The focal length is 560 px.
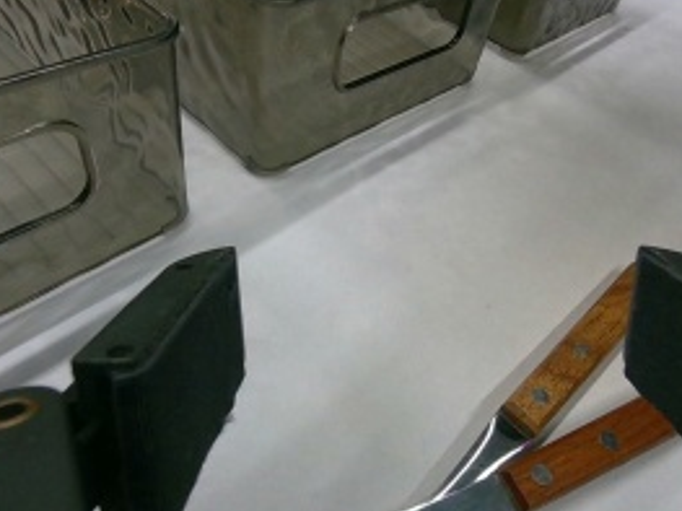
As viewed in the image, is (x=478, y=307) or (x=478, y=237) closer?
(x=478, y=307)

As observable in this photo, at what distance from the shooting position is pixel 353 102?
241 millimetres

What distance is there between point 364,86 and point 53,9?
121mm

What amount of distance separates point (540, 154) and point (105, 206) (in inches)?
7.81

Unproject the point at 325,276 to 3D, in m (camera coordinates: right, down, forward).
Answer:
(-0.005, 0.007, 0.206)

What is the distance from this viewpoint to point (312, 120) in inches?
9.04

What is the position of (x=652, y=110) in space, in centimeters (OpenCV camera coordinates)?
(18.5, -8.6, 31.7)

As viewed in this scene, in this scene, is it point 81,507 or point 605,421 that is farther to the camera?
point 605,421

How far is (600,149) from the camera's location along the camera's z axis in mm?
283

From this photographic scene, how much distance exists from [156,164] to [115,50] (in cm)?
4.3

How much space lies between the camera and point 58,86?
0.466 ft

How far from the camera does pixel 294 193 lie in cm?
23.1

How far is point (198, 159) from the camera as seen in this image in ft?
0.78

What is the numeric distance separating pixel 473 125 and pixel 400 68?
0.05 metres

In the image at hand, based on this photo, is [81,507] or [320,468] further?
[320,468]

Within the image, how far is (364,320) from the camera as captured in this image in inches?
7.70

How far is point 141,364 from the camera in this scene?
0.07 meters

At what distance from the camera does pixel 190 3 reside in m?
0.21

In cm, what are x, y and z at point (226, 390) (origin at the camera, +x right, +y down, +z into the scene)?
(-1.8, 2.2, 9.3)

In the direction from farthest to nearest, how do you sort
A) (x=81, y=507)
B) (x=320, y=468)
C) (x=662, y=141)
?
1. (x=662, y=141)
2. (x=320, y=468)
3. (x=81, y=507)

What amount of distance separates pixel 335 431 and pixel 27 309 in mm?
102

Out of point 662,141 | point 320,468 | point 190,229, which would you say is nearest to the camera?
point 320,468

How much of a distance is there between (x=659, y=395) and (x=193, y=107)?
8.39 inches
